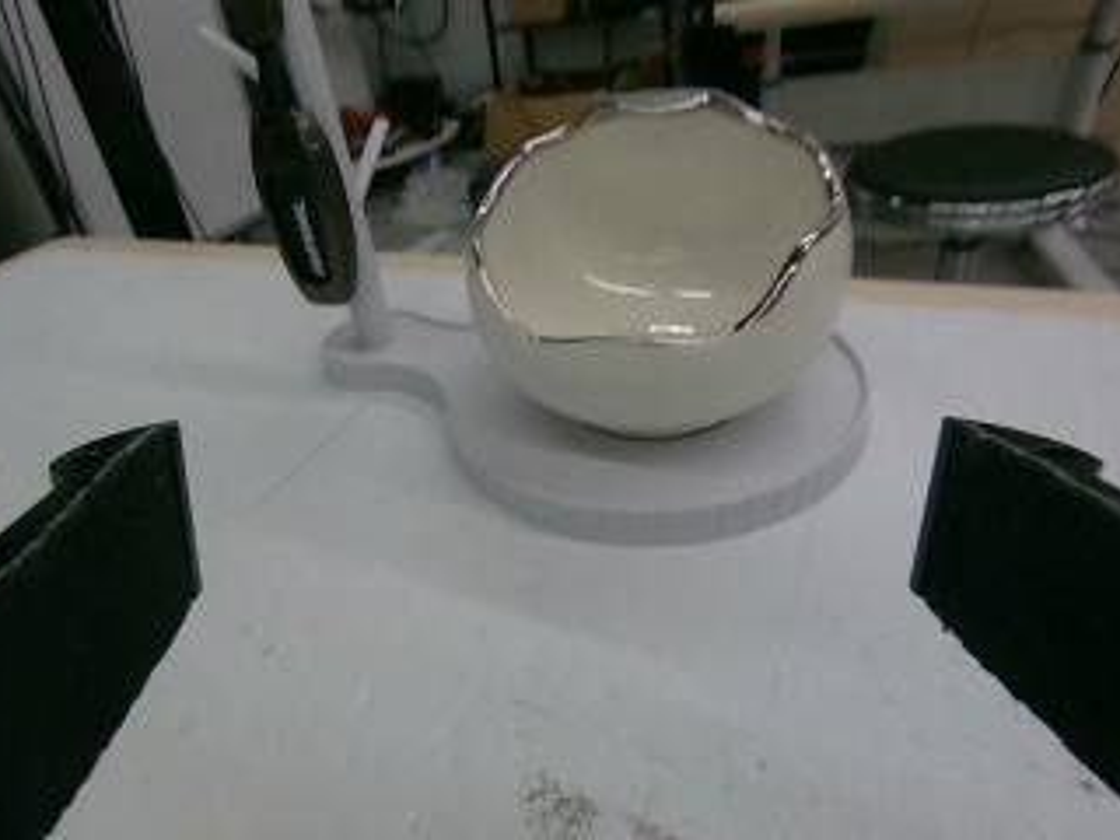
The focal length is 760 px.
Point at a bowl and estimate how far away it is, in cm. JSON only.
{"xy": [659, 267], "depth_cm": 32.1}
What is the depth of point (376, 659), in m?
0.235
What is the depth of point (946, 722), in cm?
18.8
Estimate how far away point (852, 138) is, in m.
2.053
